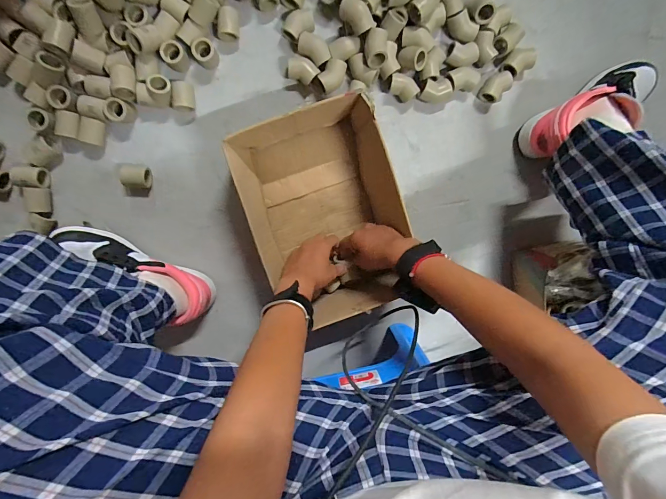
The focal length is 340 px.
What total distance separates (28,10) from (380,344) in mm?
766

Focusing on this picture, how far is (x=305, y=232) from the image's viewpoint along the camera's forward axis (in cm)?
63.5

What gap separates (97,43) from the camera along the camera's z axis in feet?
1.689

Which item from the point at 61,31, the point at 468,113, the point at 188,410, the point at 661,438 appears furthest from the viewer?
the point at 468,113

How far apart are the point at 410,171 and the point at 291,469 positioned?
50.1 cm

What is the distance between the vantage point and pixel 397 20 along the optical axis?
1.790 feet

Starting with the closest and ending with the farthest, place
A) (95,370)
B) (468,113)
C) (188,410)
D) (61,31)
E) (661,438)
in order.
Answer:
(661,438) → (95,370) → (188,410) → (61,31) → (468,113)

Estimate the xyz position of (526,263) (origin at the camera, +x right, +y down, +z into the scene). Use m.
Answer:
(0.370, 0.027, 0.657)

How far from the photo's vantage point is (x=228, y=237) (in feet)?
2.075

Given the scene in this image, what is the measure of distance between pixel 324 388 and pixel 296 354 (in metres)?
0.082

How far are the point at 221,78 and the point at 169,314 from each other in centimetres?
38.9

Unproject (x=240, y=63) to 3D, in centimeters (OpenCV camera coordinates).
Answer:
(-15.4, -31.0, 57.4)

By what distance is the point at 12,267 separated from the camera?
0.358m

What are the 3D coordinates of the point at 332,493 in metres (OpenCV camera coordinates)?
(-0.001, 0.201, 0.282)

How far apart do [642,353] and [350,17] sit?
1.847 ft

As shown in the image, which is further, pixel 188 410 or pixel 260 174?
pixel 260 174

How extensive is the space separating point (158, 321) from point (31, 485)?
258 millimetres

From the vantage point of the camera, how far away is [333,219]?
2.154 feet

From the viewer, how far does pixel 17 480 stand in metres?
0.202

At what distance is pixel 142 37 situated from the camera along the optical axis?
0.506 metres

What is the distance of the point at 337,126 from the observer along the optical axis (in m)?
0.571

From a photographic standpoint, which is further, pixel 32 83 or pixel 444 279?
pixel 32 83

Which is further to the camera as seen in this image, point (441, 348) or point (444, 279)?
point (441, 348)
